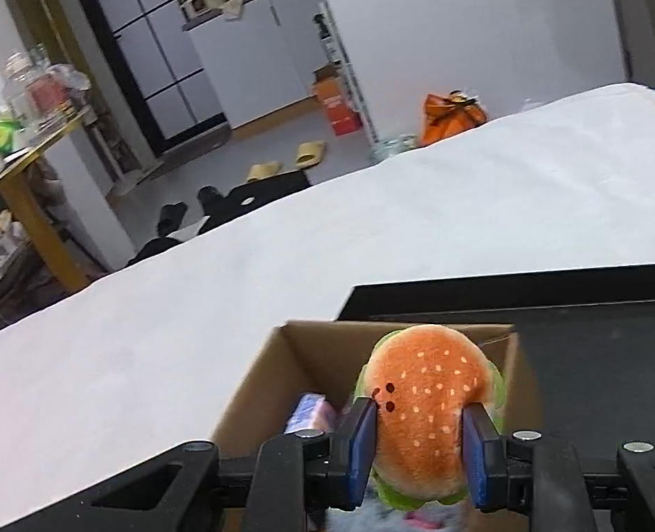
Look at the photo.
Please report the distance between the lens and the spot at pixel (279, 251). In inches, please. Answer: 23.1 inches
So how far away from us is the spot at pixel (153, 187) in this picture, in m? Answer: 2.664 meters
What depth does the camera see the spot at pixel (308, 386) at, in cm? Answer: 31.1 centimeters
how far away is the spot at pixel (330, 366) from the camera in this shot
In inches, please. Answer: 11.7 inches
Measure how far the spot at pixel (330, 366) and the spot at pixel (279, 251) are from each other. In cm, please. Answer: 30.6 centimeters
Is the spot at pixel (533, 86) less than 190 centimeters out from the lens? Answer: yes
